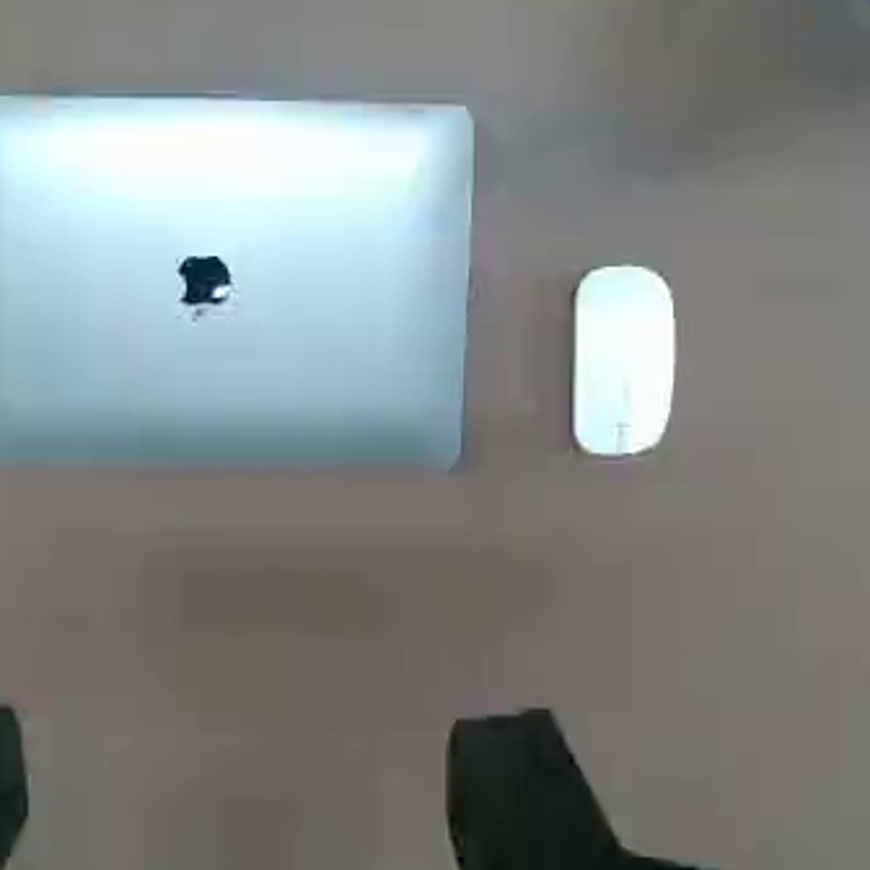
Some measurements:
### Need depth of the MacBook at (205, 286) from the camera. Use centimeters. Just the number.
58.2

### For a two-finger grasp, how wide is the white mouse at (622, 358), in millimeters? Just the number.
62

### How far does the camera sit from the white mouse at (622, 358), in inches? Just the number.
23.2

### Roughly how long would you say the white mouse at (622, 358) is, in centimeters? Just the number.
11.4

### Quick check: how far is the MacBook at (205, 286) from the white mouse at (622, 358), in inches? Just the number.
9.8

